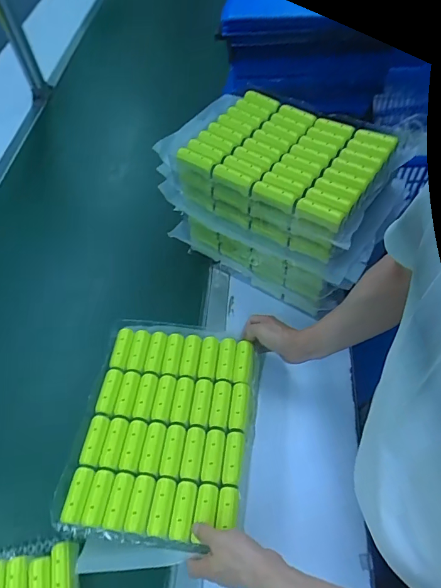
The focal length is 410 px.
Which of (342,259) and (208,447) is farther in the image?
(342,259)

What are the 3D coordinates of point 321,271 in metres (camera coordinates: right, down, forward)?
(0.177, -0.039, 0.726)

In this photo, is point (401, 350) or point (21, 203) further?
point (21, 203)

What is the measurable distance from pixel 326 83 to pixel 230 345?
2.049 ft

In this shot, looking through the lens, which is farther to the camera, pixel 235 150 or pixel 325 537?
pixel 235 150

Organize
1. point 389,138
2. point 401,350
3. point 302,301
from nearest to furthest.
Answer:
point 401,350 < point 389,138 < point 302,301

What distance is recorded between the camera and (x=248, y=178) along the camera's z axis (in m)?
0.70

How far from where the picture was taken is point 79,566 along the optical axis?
1.842 feet

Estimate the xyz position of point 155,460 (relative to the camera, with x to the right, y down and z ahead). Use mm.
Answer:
(-100, 256, 636)

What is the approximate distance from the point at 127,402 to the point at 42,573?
0.26 meters

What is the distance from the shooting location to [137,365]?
0.73 meters

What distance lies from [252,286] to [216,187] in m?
0.25

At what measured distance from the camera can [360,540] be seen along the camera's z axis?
2.092 feet

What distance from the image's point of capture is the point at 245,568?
48.7 centimetres

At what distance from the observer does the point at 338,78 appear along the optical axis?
916mm

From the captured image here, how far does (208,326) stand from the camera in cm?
92.2

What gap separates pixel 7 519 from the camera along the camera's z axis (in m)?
0.91

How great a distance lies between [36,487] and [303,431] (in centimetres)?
63.3

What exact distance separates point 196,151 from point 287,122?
199 mm

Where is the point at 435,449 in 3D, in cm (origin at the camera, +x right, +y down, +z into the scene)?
(16.3, 11.8, 31.5)

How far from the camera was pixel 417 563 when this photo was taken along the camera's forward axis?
38.7 centimetres

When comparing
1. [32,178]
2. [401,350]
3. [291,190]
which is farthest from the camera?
[32,178]

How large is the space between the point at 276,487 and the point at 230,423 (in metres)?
0.15
